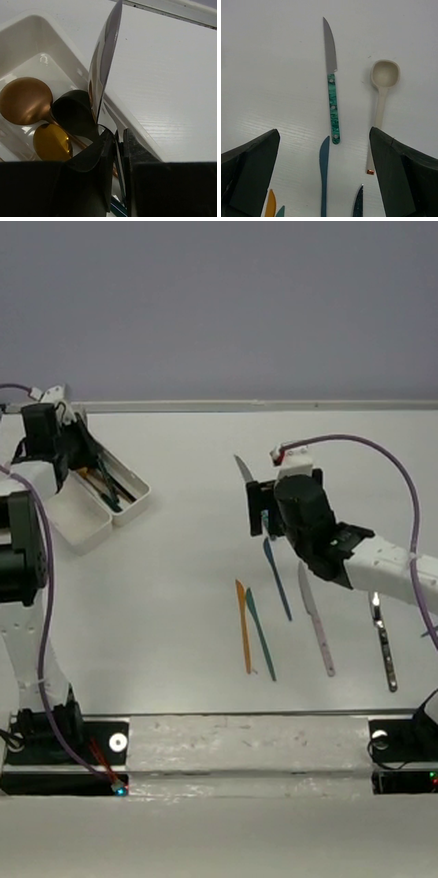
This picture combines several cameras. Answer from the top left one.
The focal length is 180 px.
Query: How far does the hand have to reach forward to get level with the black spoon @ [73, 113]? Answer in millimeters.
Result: 21
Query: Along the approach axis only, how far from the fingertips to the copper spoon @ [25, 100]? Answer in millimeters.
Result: 30
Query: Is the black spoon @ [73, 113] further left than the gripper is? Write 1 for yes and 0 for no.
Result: 1
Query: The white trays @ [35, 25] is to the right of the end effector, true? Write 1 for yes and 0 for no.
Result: 0
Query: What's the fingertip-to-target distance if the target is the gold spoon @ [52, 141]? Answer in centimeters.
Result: 7.2
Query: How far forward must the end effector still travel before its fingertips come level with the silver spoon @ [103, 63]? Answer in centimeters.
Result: 0.7
